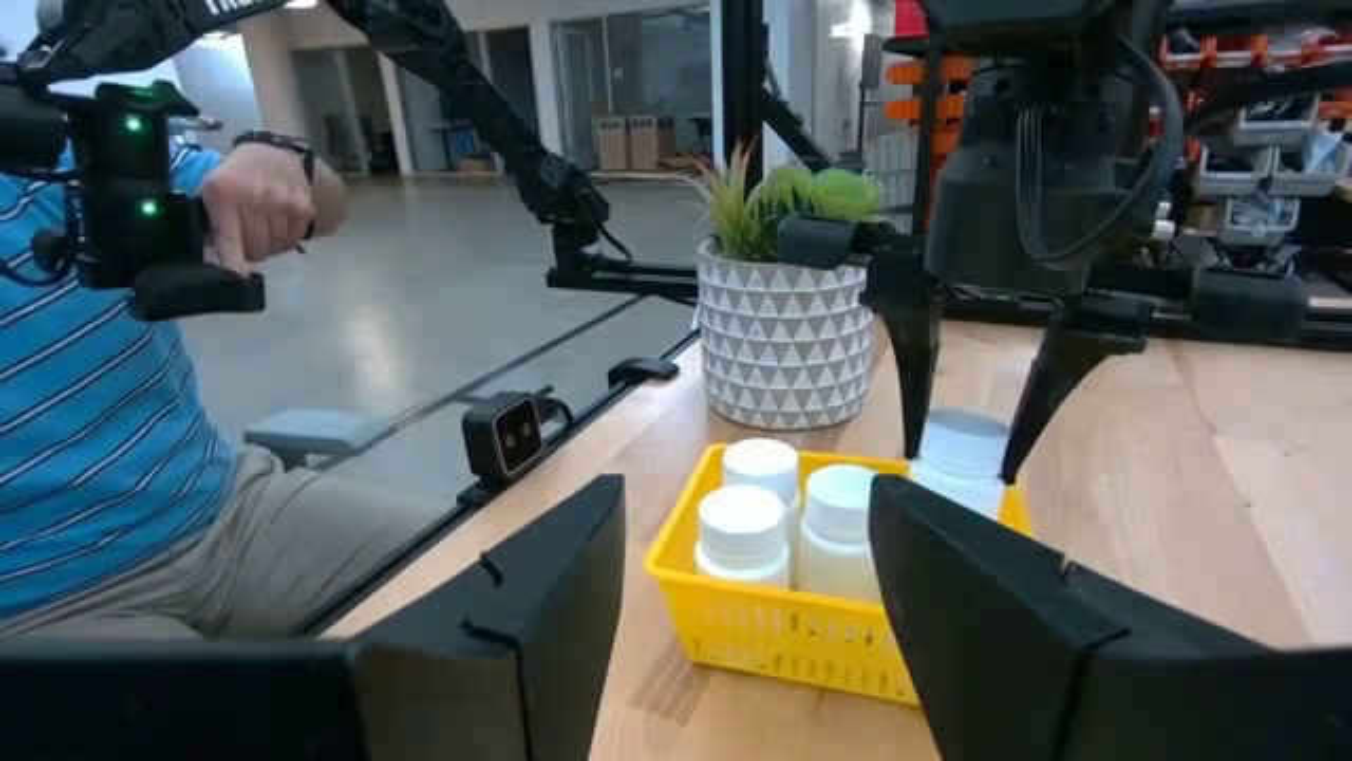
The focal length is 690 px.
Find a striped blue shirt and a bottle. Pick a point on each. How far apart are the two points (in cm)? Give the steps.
Striped blue shirt: pixel (115, 453), depth ≈ 48.3 cm
Bottle: pixel (744, 548), depth ≈ 27.7 cm
Gap across the image ≈ 42.7 cm
Depth gap = 48.3 − 27.7 = 20.6 cm
Distance = √(gap across the image² + depth gap²) = √(42.7² + 20.6²) = 47.4 cm
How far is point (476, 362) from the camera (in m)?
2.631
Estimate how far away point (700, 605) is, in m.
0.281
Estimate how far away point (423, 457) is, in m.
2.022
